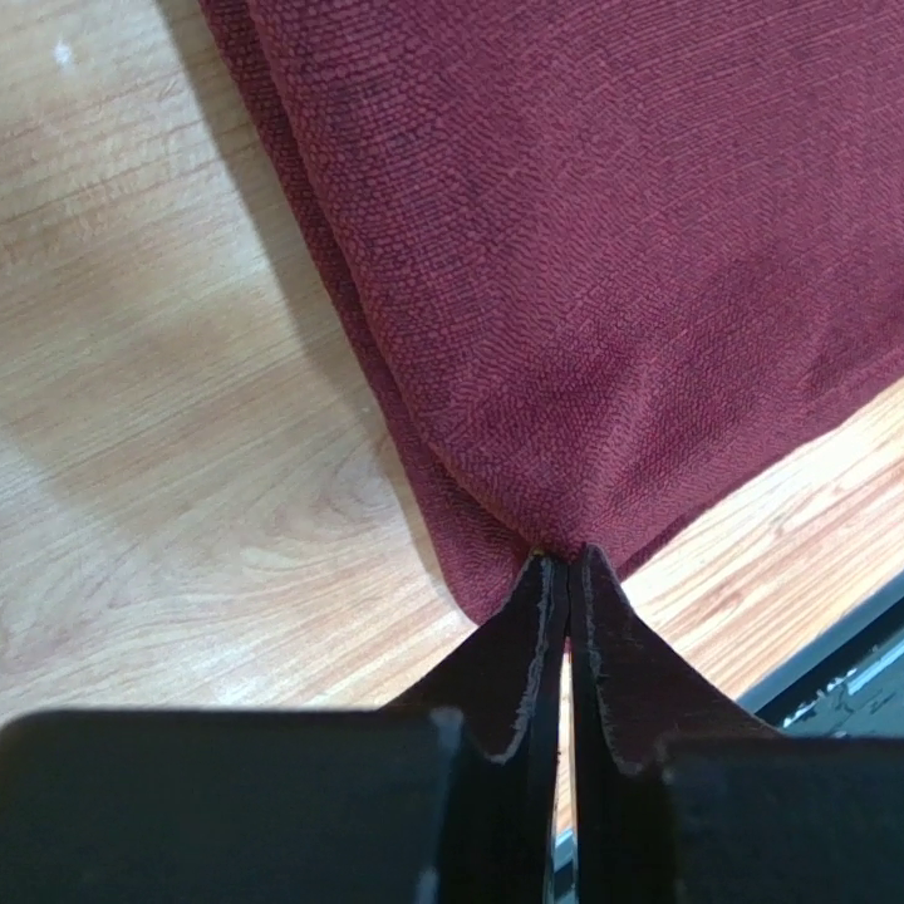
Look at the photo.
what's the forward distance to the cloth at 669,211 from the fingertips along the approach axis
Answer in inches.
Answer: Around 1.9 in.
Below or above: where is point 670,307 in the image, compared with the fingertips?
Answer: Above.
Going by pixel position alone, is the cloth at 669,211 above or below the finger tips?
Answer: Above.
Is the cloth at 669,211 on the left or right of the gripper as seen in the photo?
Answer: Right.
